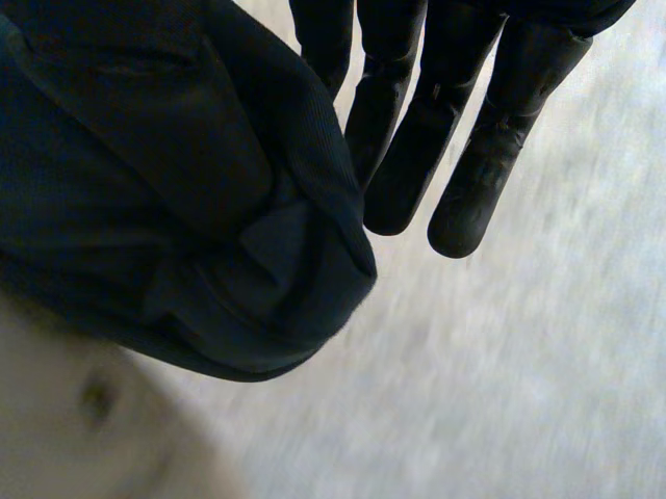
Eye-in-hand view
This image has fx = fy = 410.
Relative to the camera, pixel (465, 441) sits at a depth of 51 centimeters.
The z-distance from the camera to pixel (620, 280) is 51 centimeters.
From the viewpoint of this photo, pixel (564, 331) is 51 centimeters away.
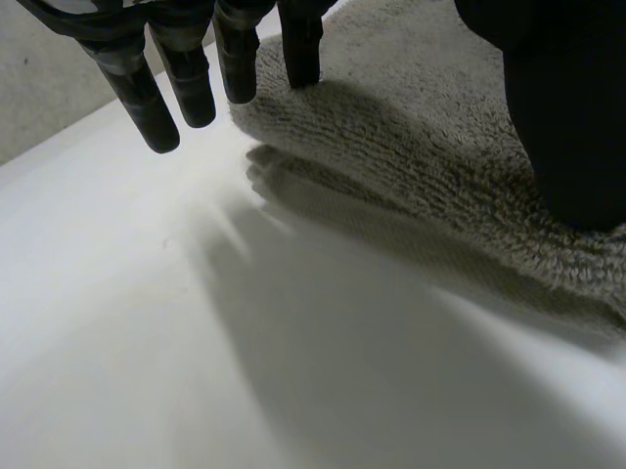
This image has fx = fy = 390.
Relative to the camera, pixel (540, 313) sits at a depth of 11 centimeters.
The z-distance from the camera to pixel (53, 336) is 20 centimeters.
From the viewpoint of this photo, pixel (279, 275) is 17 centimeters away.
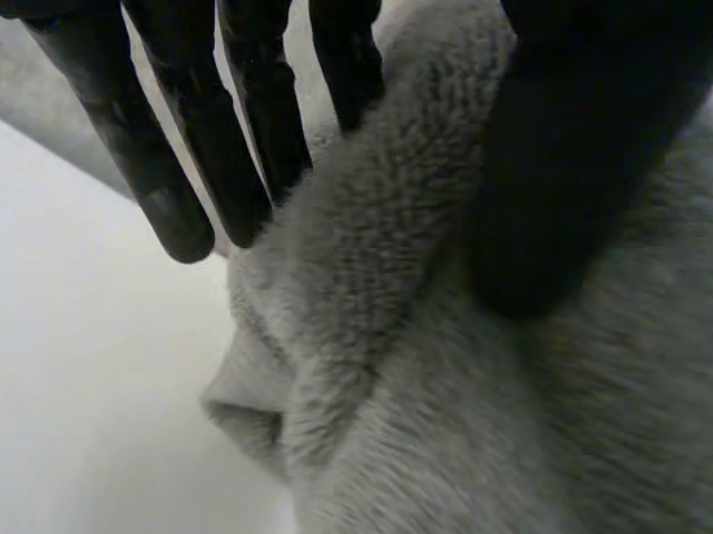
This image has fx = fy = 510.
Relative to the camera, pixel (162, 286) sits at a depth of 35 centimeters.
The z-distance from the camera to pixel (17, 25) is 40 centimeters.
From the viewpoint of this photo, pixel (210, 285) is 40 centimeters away.
